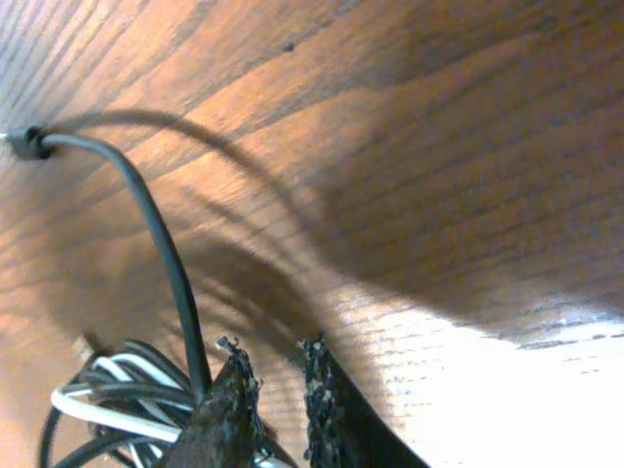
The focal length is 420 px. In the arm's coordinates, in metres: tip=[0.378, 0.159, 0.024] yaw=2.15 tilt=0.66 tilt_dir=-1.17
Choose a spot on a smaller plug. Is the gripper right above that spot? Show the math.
Smaller plug: at (24, 141)
Where the gripper would land: (336, 326)
Gap right in the image ≈ -0.163 m
Gap up in the image ≈ 0.042 m
Image right, in the arm's axes = (cos(yaw), sin(yaw)) = (cos(2.15), sin(2.15)) = (-0.547, 0.837)
Image up, in the arm's axes = (-sin(yaw), cos(yaw)) = (-0.837, -0.547)
Move = gap right × image right + gap up × image up = -0.163 × (-0.547, 0.837) + 0.042 × (-0.837, -0.547) = (0.054, -0.159) m
Target = tip + move = (0.378, 0.159) + (0.054, -0.159) = (0.432, 0.000) m
Distance to move = √(0.054² + (-0.159)²) = 0.168 m
Lined up (within 0.02 m)? 0.168 ≥ 0.02, so no
